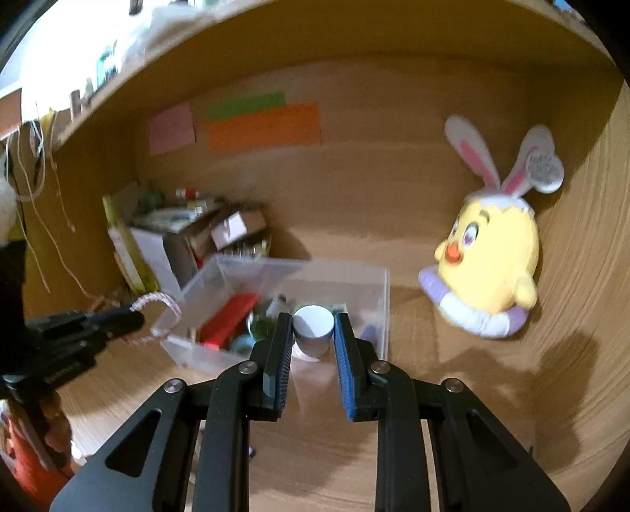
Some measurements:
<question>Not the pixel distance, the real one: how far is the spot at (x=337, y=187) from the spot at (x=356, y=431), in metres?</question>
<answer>about 0.330 meters</answer>
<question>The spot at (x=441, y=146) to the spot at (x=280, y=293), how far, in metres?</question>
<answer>about 0.320 meters</answer>
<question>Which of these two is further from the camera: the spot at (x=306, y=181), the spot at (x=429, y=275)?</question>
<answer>the spot at (x=306, y=181)</answer>
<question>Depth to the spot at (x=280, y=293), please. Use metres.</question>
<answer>about 0.361 meters</answer>
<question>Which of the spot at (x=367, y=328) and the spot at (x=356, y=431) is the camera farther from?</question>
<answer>the spot at (x=367, y=328)</answer>
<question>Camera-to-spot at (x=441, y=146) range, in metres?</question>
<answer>about 0.274 meters</answer>
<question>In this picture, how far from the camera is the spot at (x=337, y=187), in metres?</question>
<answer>about 0.363 meters</answer>
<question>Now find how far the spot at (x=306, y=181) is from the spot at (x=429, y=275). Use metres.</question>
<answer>about 0.232 meters</answer>
